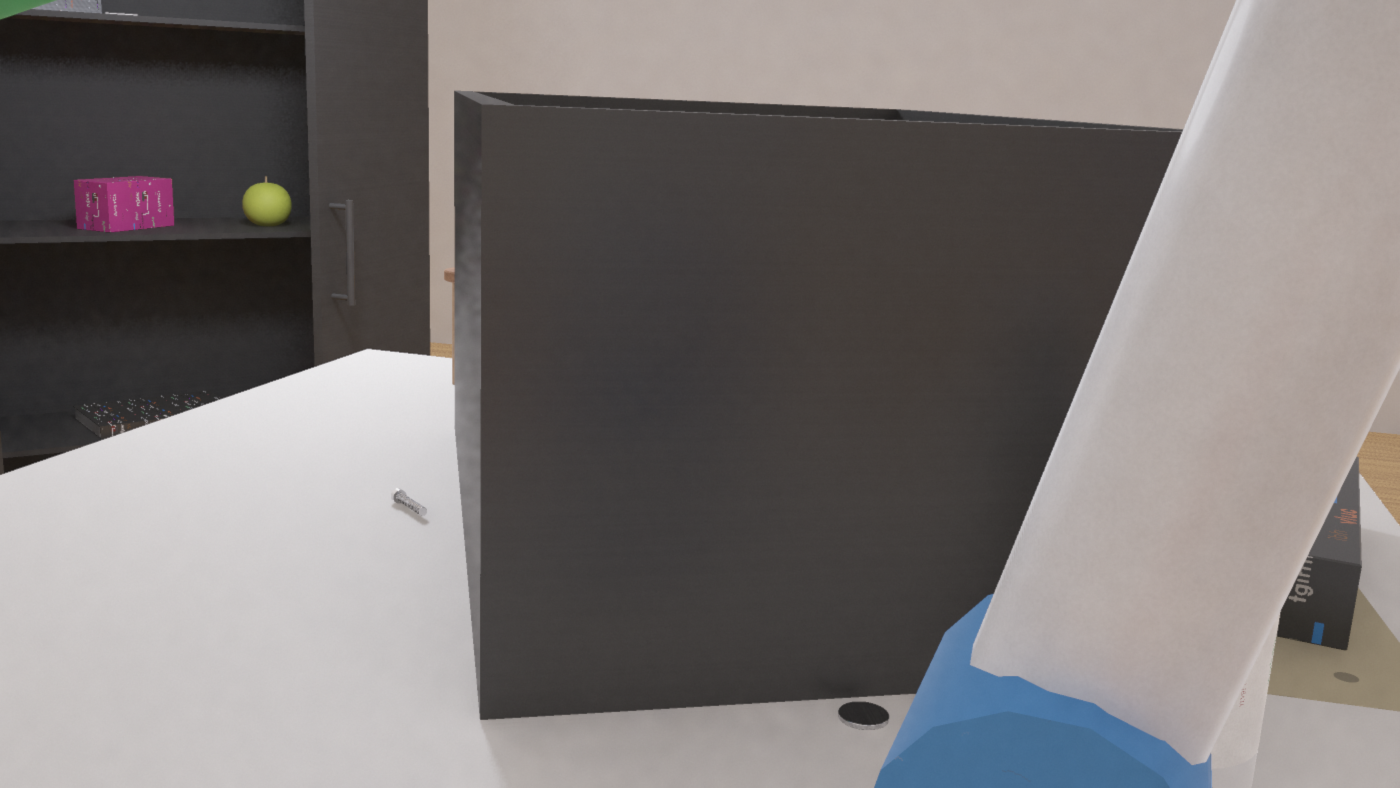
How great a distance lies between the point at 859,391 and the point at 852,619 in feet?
0.295

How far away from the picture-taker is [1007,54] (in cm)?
364.4

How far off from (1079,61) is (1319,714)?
3.385 metres

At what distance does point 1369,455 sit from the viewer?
3375 mm

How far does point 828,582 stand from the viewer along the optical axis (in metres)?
0.481

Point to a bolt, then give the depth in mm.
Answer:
(407, 501), 685 mm

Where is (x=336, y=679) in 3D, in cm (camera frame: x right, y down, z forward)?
(-14.1, 11.1, 49.2)

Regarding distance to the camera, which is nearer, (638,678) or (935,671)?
(935,671)

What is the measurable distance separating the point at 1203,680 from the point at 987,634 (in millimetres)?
37

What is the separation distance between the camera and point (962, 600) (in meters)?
0.495

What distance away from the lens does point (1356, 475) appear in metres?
0.685

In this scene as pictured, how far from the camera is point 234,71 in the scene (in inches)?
81.84

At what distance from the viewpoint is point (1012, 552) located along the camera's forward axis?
0.230 meters

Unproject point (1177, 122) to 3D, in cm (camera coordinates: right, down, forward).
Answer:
(134.3, -76.4, 357.5)

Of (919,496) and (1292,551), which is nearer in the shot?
(1292,551)

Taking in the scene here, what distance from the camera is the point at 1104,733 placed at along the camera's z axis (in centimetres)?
20.0

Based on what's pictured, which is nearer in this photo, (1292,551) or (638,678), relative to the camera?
(1292,551)

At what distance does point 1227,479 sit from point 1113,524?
0.019 metres
